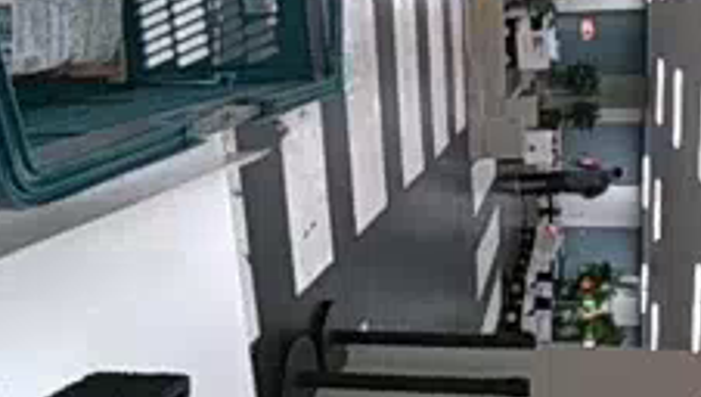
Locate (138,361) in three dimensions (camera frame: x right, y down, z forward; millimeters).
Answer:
(-153, 119, 525)

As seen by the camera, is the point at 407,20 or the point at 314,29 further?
the point at 407,20

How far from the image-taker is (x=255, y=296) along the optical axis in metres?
2.35

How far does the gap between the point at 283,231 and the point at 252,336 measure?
40.8cm

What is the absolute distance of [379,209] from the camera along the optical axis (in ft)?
12.06

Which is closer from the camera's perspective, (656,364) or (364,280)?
(656,364)

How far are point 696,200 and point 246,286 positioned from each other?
755.8cm

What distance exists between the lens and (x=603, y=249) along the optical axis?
38.047ft

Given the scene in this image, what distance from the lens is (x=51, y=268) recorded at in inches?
17.47

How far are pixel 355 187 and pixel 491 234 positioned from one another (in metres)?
4.98

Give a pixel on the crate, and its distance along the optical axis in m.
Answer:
[302,38], 0.456 m

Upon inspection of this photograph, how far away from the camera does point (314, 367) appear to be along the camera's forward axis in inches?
106.45

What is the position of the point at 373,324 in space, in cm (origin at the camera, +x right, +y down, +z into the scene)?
(13.7, 66.7, 362.5)

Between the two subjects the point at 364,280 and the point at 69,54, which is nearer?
the point at 69,54

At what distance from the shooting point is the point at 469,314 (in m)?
6.54

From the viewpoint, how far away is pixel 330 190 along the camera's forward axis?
2977 millimetres

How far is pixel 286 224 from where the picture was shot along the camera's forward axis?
2.57 m

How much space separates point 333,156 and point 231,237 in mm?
2388
